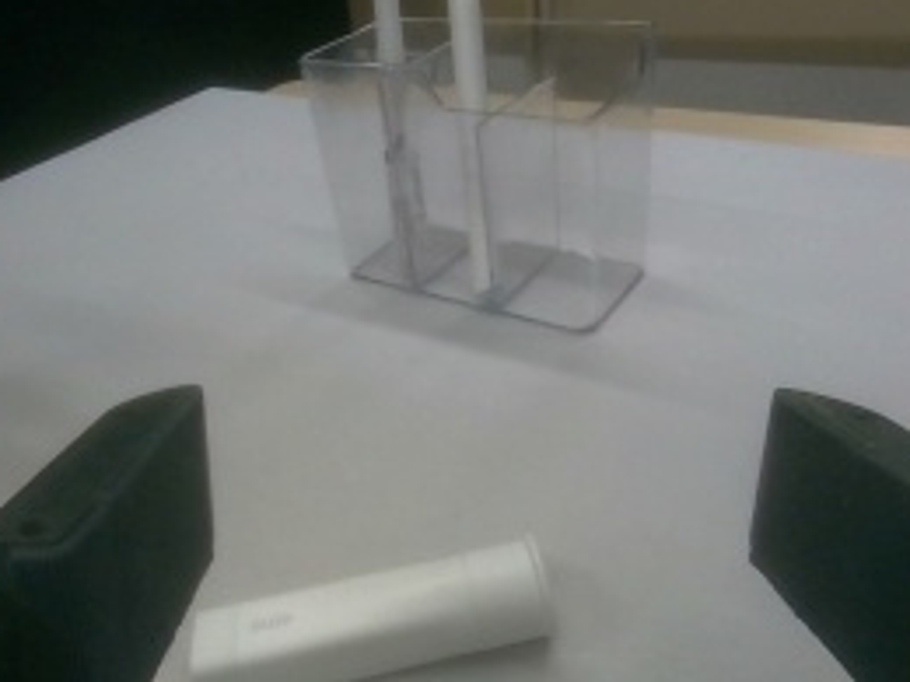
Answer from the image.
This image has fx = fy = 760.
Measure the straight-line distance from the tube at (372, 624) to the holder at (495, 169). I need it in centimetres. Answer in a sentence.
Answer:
The vector from the tube at (372, 624) to the holder at (495, 169) has a length of 17.0 centimetres.
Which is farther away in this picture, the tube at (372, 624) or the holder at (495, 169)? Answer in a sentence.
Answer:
Of the pair the tube at (372, 624) and the holder at (495, 169), the one farther out is the holder.
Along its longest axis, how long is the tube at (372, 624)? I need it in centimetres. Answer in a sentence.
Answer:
The estimate for the length of the tube at (372, 624) is 8.7 centimetres.
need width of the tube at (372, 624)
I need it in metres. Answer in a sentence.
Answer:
The tube at (372, 624) is approximately 0.024 metres in width.
